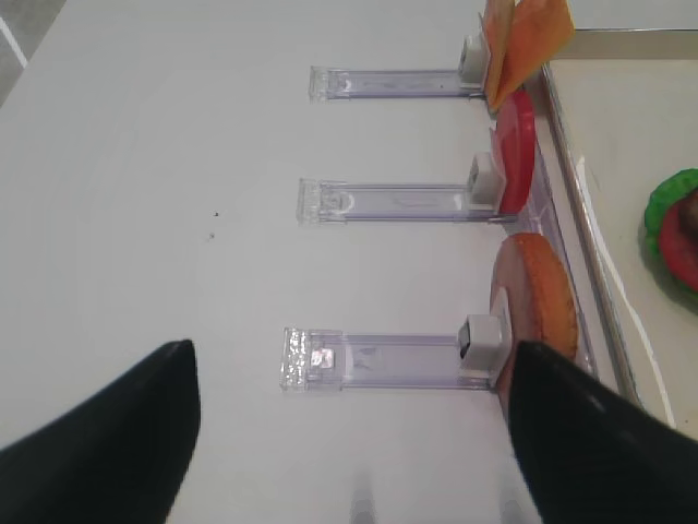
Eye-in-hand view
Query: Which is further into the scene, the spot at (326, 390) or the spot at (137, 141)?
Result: For the spot at (326, 390) versus the spot at (137, 141), the deeper object is the spot at (137, 141).
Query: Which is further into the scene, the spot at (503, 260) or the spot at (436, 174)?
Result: For the spot at (503, 260) versus the spot at (436, 174), the deeper object is the spot at (436, 174).
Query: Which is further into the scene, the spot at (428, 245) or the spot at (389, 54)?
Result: For the spot at (428, 245) versus the spot at (389, 54), the deeper object is the spot at (389, 54).
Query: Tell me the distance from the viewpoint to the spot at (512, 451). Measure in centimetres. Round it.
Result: Along the camera's viewing axis, the spot at (512, 451) is 30 cm out.
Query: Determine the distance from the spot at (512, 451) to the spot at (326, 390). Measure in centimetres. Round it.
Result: The segment joining the spot at (512, 451) and the spot at (326, 390) has a length of 11 cm.
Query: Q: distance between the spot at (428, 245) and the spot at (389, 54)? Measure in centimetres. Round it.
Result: Measured point to point, the spot at (428, 245) and the spot at (389, 54) are 22 cm apart.
